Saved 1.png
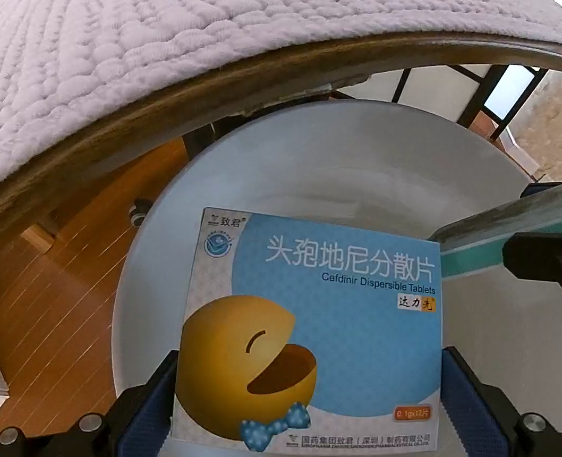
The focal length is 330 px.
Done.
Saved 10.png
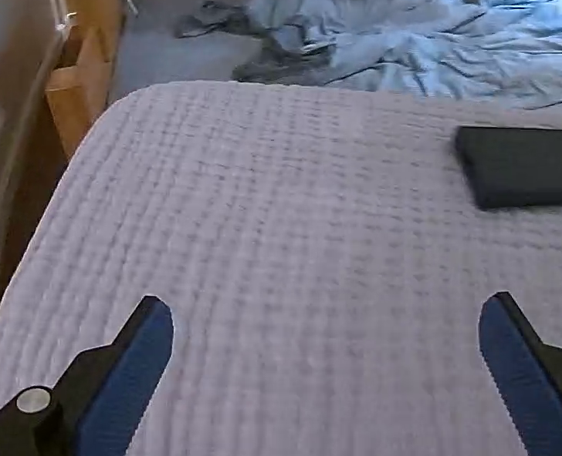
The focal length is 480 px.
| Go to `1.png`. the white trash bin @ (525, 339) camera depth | 0.170 m |
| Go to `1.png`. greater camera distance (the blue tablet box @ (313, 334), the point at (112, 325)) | the point at (112, 325) |
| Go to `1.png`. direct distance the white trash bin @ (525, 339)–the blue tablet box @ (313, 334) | 0.184 m |
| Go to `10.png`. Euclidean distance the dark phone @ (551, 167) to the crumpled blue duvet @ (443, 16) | 1.031 m |
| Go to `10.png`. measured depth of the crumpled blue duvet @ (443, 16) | 1.125 m |
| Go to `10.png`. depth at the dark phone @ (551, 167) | 0.274 m |
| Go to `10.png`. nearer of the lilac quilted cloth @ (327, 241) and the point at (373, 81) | the lilac quilted cloth @ (327, 241) |
